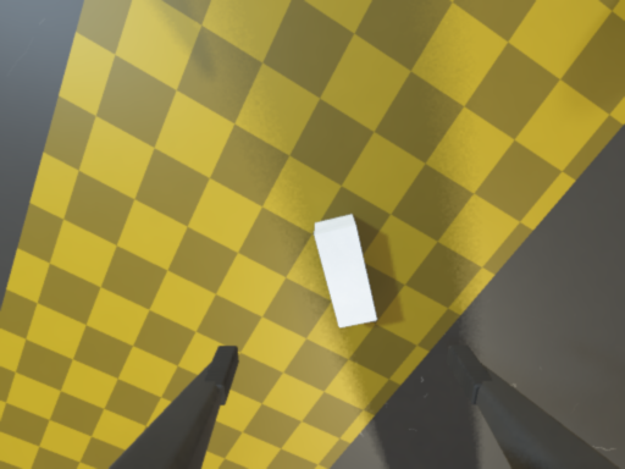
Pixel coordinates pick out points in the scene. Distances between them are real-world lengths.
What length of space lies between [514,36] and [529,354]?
217mm

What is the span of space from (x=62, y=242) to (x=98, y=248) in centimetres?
2.4

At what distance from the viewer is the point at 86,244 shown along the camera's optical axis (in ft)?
0.72

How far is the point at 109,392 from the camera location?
26.4 cm

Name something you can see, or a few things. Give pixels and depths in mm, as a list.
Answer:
- block (344,270): 196 mm

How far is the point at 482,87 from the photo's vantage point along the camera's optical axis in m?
0.18

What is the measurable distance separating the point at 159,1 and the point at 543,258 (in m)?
0.28

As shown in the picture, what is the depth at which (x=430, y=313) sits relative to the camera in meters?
0.23

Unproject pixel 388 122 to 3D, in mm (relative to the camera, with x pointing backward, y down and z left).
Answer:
(-189, -66, -45)

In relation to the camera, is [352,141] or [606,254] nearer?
[352,141]

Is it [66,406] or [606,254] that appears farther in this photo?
[66,406]

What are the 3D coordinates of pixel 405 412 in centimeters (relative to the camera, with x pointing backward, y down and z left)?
(-26.4, 14.7, -7.7)

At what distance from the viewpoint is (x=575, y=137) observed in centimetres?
18.9

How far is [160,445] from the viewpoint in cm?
6.6

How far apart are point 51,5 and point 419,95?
20.9cm

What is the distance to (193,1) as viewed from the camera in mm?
172

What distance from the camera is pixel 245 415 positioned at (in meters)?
0.27

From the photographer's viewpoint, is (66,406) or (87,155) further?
(66,406)
